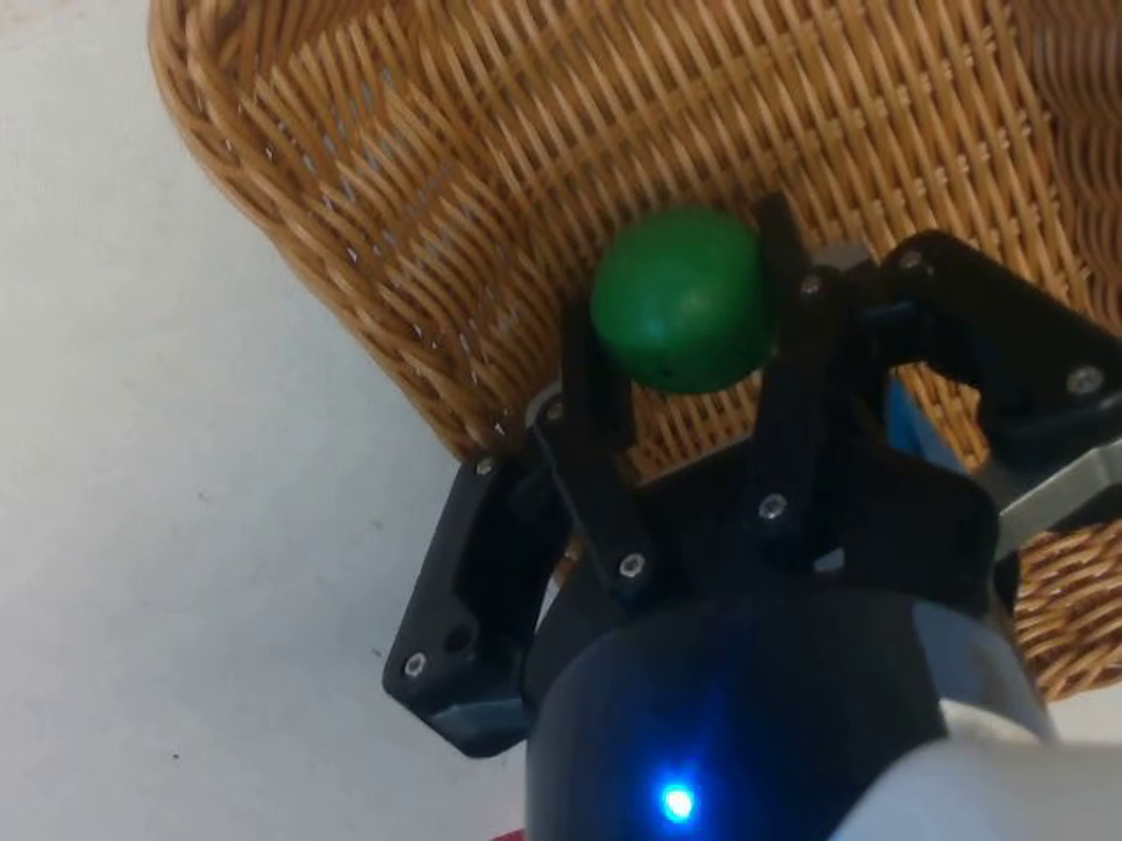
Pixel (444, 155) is twenty-three millimetres above the table.
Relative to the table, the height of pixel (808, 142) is sixteen millimetres.
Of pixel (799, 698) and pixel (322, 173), pixel (799, 698) is higher.
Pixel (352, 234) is fifty-six millimetres above the table.
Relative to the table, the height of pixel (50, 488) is zero millimetres.
